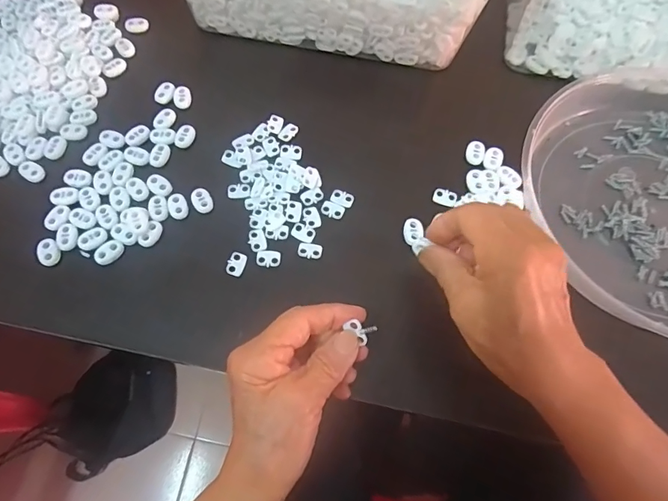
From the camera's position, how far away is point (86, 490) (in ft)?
2.906

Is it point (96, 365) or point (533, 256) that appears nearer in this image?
point (533, 256)

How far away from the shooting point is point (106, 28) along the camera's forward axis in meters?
0.417

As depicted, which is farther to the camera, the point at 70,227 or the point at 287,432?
the point at 70,227

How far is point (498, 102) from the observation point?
1.418 feet

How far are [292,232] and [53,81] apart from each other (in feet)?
0.850

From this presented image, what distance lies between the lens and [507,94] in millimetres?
430

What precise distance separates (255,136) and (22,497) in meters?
0.993

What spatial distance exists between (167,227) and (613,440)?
0.320 m

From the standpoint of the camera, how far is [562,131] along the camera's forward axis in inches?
15.84

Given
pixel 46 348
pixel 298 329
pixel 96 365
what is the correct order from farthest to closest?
pixel 96 365 → pixel 46 348 → pixel 298 329

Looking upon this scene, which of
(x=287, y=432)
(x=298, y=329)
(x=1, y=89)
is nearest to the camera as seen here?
(x=287, y=432)

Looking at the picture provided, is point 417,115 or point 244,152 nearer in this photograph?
point 244,152

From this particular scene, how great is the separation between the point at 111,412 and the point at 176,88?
0.842m

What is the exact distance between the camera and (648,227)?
36.7cm

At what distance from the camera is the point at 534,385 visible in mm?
241

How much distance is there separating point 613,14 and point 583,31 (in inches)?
1.54

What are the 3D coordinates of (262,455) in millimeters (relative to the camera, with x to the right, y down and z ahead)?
(-39, 111, 233)

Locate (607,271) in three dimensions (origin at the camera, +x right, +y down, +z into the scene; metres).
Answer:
(0.213, 0.017, 0.354)

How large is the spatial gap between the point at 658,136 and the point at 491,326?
29.0cm

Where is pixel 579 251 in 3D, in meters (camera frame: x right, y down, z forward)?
(0.195, 0.001, 0.360)

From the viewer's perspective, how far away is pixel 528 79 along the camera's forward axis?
0.430 metres

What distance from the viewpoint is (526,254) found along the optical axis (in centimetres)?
23.8
